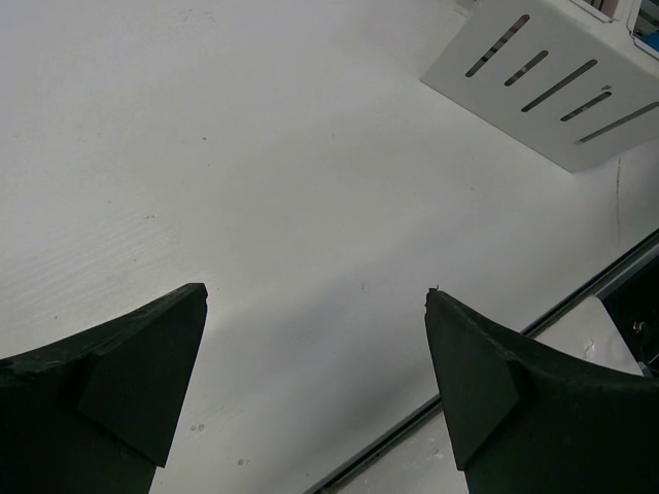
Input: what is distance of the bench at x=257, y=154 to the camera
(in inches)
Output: about 13.2 inches
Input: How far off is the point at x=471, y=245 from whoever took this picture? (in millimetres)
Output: about 370 millimetres
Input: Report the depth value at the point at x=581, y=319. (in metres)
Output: about 0.381 metres
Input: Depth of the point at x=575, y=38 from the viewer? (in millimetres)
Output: about 286 millimetres
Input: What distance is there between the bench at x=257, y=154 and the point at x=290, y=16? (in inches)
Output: about 5.5 inches
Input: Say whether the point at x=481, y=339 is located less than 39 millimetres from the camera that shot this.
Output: no
